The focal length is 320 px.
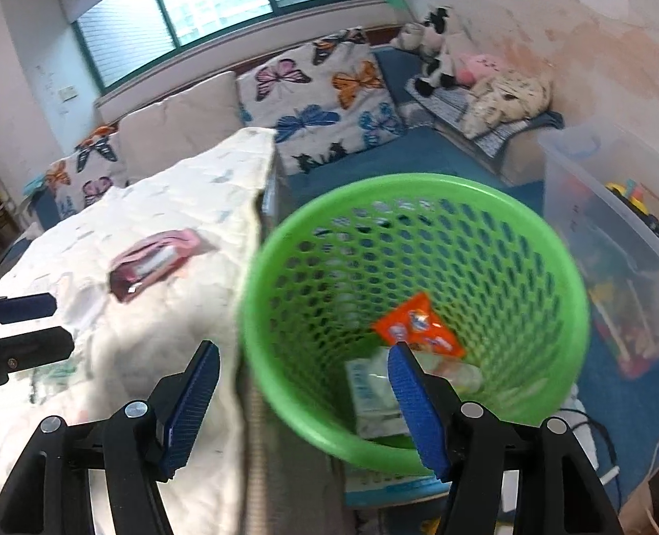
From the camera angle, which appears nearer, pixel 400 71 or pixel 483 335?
pixel 483 335

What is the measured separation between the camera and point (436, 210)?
313 mm

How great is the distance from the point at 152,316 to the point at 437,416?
10.52 inches

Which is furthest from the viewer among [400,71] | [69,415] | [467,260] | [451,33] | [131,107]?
[131,107]

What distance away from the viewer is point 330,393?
0.34 metres

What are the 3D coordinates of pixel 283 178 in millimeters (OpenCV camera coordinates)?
(-73, -144, 491)

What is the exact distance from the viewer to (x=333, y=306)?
0.36 metres

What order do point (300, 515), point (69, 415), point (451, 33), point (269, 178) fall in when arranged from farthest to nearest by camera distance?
point (451, 33) → point (269, 178) → point (69, 415) → point (300, 515)

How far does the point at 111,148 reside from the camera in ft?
3.53

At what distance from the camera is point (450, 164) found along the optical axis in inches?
36.23

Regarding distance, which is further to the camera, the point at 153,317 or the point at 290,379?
the point at 153,317

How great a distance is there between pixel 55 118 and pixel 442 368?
2.10 meters

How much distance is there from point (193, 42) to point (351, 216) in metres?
2.05

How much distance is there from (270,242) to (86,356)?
0.738ft

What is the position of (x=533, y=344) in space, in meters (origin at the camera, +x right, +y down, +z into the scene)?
(0.182, 0.067, 0.230)

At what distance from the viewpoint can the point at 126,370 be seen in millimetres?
218

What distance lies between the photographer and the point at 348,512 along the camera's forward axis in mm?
310

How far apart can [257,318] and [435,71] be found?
3.769 feet

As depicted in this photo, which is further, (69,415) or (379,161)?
(379,161)

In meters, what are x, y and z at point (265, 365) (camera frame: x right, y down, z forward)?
(-0.041, 0.064, 0.196)

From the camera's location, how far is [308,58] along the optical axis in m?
0.99

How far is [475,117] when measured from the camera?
74.6cm

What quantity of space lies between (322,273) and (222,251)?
10.6 cm
